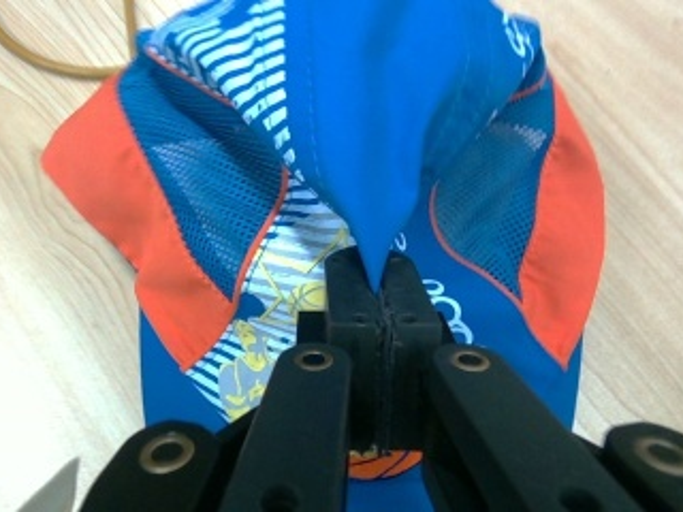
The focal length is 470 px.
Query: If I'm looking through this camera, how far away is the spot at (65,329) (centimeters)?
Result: 19.7 centimeters
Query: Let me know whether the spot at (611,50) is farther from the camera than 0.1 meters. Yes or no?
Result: yes
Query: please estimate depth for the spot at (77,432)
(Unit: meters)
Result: 0.188 meters
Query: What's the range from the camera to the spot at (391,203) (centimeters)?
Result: 10.4 centimeters
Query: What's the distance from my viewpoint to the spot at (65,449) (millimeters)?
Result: 186 millimeters
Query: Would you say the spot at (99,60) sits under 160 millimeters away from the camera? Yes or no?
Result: no
